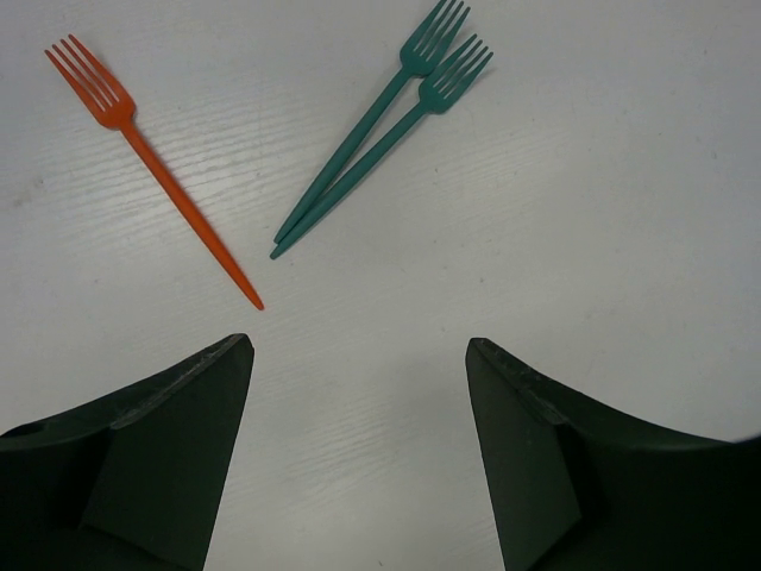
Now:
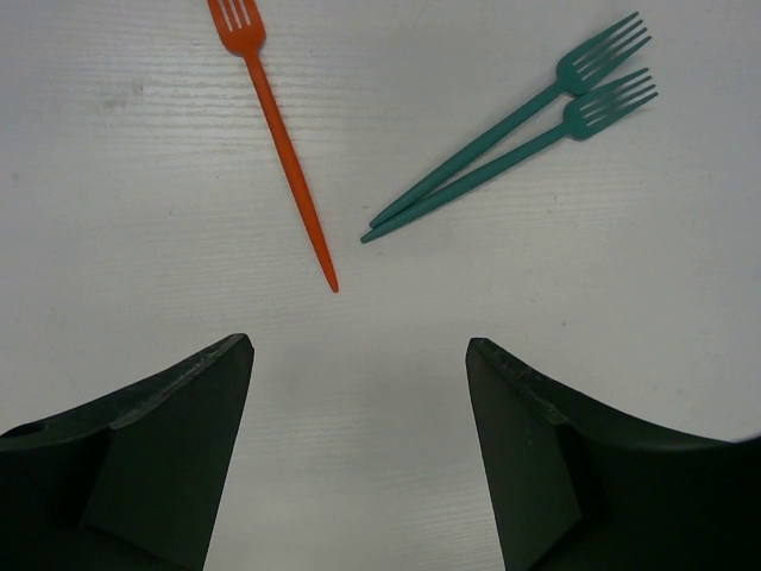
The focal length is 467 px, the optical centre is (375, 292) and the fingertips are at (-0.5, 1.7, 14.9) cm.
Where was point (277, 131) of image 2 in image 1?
[167, 184]
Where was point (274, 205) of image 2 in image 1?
[184, 248]
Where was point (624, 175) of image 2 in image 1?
[492, 132]
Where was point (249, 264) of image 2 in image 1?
[177, 307]
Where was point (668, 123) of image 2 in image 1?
[515, 75]
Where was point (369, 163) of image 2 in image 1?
[258, 188]
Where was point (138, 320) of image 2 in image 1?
[92, 384]
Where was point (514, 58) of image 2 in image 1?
[359, 60]
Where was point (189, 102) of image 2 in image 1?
[86, 181]
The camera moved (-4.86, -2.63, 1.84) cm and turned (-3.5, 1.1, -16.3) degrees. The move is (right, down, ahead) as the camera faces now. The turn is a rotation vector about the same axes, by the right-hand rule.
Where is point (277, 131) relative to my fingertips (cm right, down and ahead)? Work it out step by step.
Match in image 1: (167, 184)
Lens distortion: small
Corrected for the turn = (167, 184) rotated by (3.5, -1.1, 16.3) degrees = (196, 96)
Parallax in x = 196 - 277 = -81 px
Pixels from centre = 196 - 375 = -179 px
Depth = (focal length × move right - pixels from centre × move ahead) / parallax = (467 × (-4.86) - (-179) × 1.84) / (-81) = (-2269.62 - (-329.36)) / (-81) = -1940.26 / (-81) = 24.0 cm
Right of the camera = (x - centre x) × depth / focal length = (277 - 375) × 24.0 / 467 = -5.0 cm
Down from the camera = (y - centre y) × depth / focal length = (131 - 292) × 24.0 / 467 = -8.3 cm
Offset = (right, down, depth) - fingertips = (-5.0, -8.3, 24.0) - (-0.5, 1.7, 14.9) = (-4.5, -10.0, 9.1) cm
Between the fingers? no
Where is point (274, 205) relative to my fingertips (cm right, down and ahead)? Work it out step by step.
Match in image 1: (184, 248)
Lens distortion: small
Corrected for the turn = (184, 248) rotated by (3.5, -1.1, 16.3) degrees = (196, 165)
Parallax in x = 196 - 274 = -78 px
Pixels from centre = 196 - 375 = -179 px
Depth = (focal length × move right - pixels from centre × move ahead) / parallax = (467 × (-4.86) - (-179) × 1.84) / (-78) = (-2269.62 - (-329.36)) / (-78) = -1940.26 / (-78) = 24.9 cm
Right of the camera = (x - centre x) × depth / focal length = (274 - 375) × 24.9 / 467 = -5.4 cm
Down from the camera = (y - centre y) × depth / focal length = (205 - 292) × 24.9 / 467 = -4.6 cm
Offset = (right, down, depth) - fingertips = (-5.4, -4.6, 24.9) - (-0.5, 1.7, 14.9) = (-4.9, -6.3, 10.0) cm
Between the fingers? no
